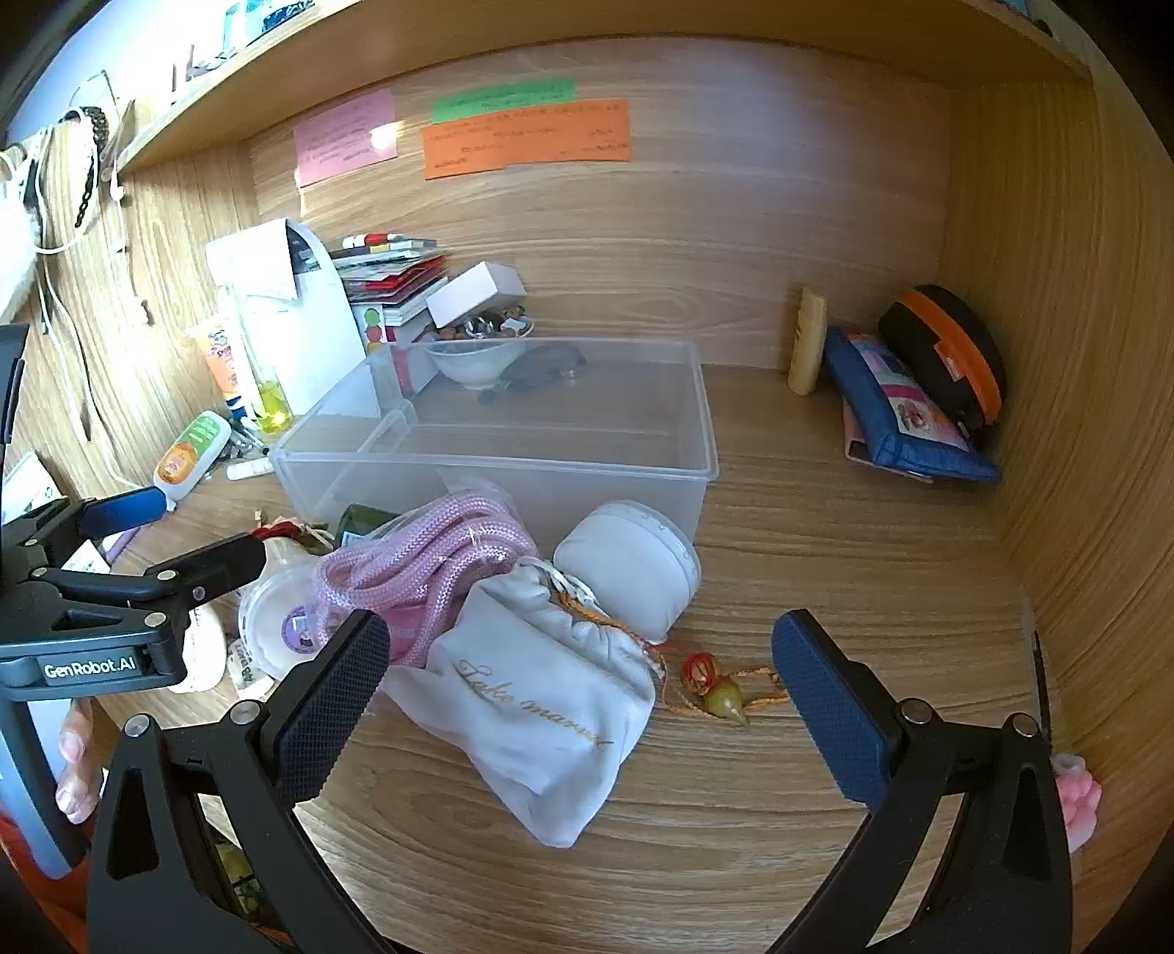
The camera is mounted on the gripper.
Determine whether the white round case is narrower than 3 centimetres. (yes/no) No.
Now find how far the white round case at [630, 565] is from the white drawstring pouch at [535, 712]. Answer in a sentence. It comes to 7.3 centimetres.
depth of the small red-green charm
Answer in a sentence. I'd say 17.8 centimetres.
